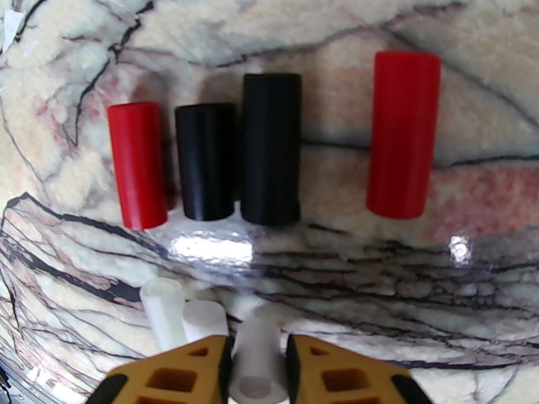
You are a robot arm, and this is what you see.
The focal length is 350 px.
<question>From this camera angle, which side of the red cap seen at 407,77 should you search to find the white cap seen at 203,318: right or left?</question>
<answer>left</answer>
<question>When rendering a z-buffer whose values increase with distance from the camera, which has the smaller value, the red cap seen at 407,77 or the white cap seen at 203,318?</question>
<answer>the red cap</answer>
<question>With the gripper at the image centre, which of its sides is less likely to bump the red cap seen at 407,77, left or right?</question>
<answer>left</answer>
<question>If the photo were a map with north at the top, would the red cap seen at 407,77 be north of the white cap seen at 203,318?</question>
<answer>yes</answer>
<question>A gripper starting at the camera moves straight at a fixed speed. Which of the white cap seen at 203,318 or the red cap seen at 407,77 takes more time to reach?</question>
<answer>the white cap</answer>
